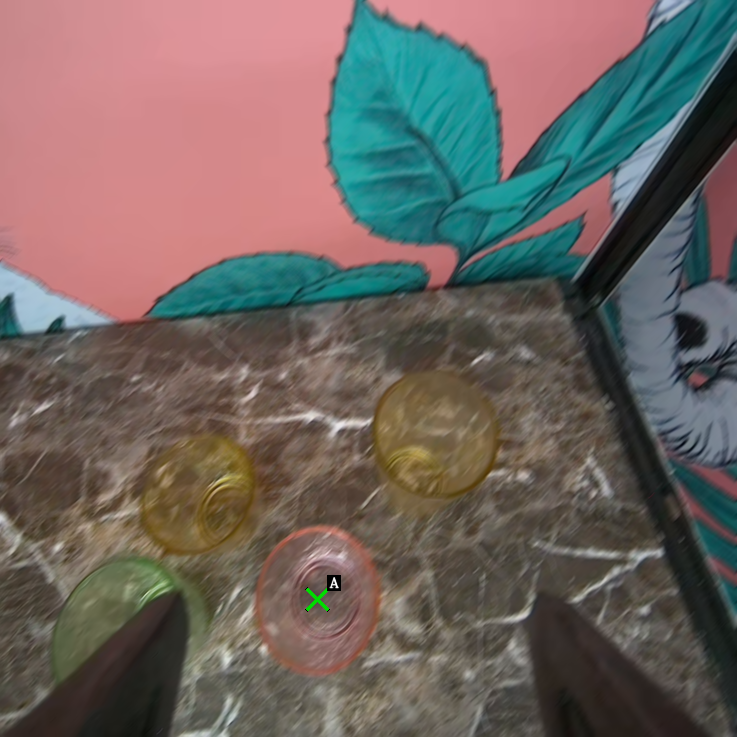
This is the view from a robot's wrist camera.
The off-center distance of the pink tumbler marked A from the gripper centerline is 3 centimeters left.
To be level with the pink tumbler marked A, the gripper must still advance 18 centimeters.
